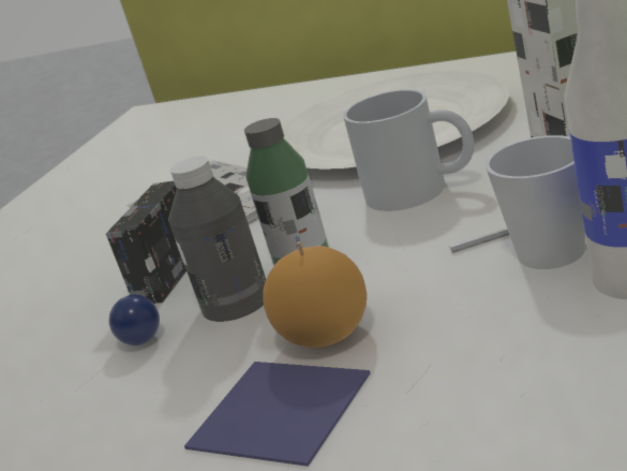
the cup @ (539, 200) camera distance (centimetres):
67
true distance the bottle @ (215, 243) to the ball @ (134, 320) (centimetres):
9
the box @ (148, 245)-to-surface at (289, 138) depth gap (centimetres):
26
